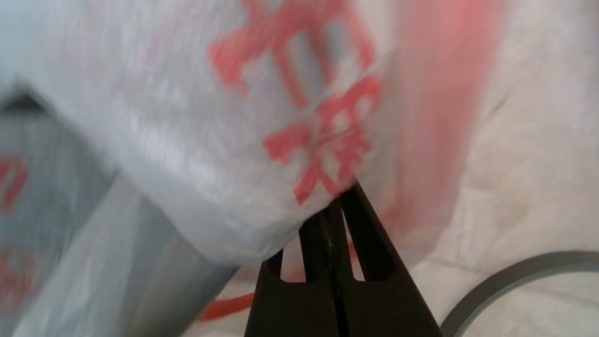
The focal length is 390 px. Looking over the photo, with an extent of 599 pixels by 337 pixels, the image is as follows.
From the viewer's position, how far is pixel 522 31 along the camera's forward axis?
326 mm

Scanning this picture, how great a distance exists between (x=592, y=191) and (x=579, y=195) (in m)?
0.011

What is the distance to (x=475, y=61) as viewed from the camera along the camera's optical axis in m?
0.324

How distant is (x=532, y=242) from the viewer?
0.363 meters

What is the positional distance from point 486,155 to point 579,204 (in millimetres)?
97

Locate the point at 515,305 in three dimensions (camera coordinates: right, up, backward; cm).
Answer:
(20.9, -13.3, -37.9)

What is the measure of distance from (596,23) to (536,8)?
5.0cm

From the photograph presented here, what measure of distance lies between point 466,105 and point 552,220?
0.451 ft

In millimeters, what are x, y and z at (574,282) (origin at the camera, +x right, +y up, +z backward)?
(258, -107, -371)

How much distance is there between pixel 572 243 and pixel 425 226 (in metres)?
0.136

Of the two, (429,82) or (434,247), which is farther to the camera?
(434,247)

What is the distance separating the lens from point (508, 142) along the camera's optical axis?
1.130ft

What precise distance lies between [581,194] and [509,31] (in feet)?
0.520

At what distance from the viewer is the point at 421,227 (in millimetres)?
358

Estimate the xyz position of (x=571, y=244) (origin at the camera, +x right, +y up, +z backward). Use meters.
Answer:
(0.249, -0.070, -0.362)

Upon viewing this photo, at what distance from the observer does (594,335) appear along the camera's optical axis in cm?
38.1

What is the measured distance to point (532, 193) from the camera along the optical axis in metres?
0.353

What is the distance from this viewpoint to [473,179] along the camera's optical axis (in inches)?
13.86

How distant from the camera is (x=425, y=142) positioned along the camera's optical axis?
1.042ft
